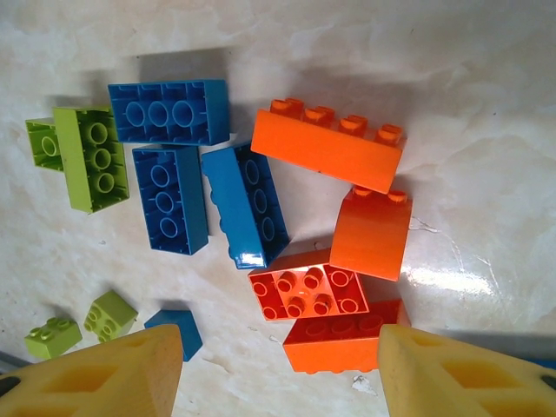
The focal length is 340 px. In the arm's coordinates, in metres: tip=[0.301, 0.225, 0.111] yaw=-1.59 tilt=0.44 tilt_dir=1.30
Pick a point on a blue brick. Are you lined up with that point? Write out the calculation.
Blue brick: pixel (175, 112)
Where the gripper would land: (344, 240)
Error right in the image ≈ -0.092 m
Error up in the image ≈ 0.054 m
Image right, in the arm's axes = (cos(yaw), sin(yaw)) = (cos(-1.59), sin(-1.59)) = (-0.019, -1.000)
Image up, in the arm's axes = (-sin(yaw), cos(yaw)) = (1.000, -0.019)
Move = error right · image right + error up · image up = -0.092 · (-0.019, -1.000) + 0.054 · (1.000, -0.019) = (0.056, 0.091) m
Goal = tip + move = (0.301, 0.225) + (0.056, 0.091) = (0.357, 0.316) m
Distance to move = √(0.056² + 0.091²) = 0.107 m
Lined up (within 0.02 m)? 0.107 ≥ 0.02, so no
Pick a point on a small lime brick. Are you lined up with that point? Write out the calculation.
Small lime brick: pixel (49, 340)
Where the gripper would land: (344, 240)
Error right in the image ≈ -0.258 m
Error up in the image ≈ -0.145 m
Image right, in the arm's axes = (cos(yaw), sin(yaw)) = (cos(-1.59), sin(-1.59)) = (-0.019, -1.000)
Image up, in the arm's axes = (-sin(yaw), cos(yaw)) = (1.000, -0.019)
Move = error right · image right + error up · image up = -0.258 · (-0.019, -1.000) + (-0.145) · (1.000, -0.019) = (-0.140, 0.261) m
Goal = tip + move = (0.301, 0.225) + (-0.140, 0.261) = (0.161, 0.486) m
Distance to move = √((-0.140)² + 0.261²) = 0.296 m
Lined up (within 0.02 m)? 0.296 ≥ 0.02, so no
